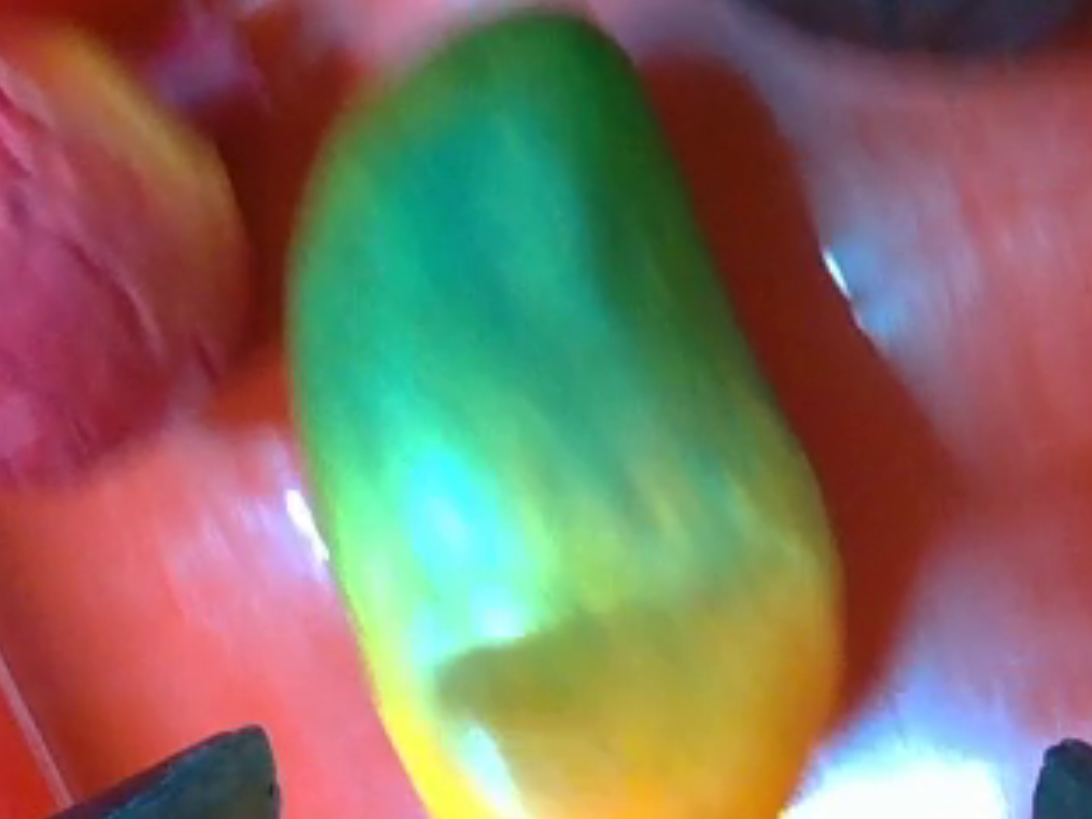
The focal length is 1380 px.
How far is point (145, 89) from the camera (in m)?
0.196
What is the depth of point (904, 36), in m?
0.138
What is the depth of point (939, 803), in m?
0.205
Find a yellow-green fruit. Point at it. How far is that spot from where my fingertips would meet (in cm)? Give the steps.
Where the fingertips would meet: pixel (643, 773), depth ≈ 14.9 cm
Yellow-green fruit: pixel (561, 477), depth ≈ 15.8 cm
Forward = object depth − fingertip depth = 15.8 − 14.9 = 0.9 cm
Right of the fingertips ≈ -1.0 cm
Down from the fingertips ≈ -3.3 cm
Distance = √(forward² + right² + down²) = √(0.9² + (-1.0)² + (-3.3)²) = 3.6 cm
